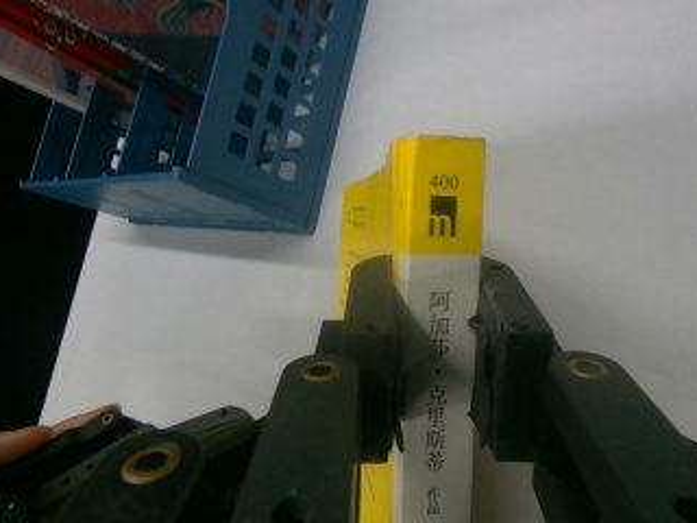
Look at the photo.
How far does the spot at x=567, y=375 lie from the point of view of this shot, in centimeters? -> Close to 6.8 cm.
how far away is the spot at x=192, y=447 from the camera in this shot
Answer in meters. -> I'd estimate 0.060 m.
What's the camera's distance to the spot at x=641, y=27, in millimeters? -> It's 195 mm away.
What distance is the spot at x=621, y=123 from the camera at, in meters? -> Looks like 0.192 m.
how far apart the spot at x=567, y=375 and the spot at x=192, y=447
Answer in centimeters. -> Just about 5.3 cm.
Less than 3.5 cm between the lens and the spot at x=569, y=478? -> no
